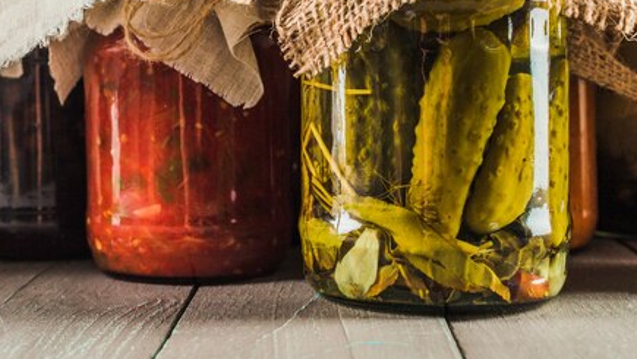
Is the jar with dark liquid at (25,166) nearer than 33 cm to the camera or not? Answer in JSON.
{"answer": false}

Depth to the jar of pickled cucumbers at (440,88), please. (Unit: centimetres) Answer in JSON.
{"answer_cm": 59.2}

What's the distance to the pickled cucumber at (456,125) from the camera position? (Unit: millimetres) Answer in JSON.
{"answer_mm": 591}

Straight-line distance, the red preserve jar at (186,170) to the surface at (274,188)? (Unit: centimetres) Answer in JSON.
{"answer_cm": 4.5}

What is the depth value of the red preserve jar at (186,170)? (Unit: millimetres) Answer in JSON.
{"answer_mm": 676}

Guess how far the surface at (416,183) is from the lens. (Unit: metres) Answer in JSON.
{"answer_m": 0.595}

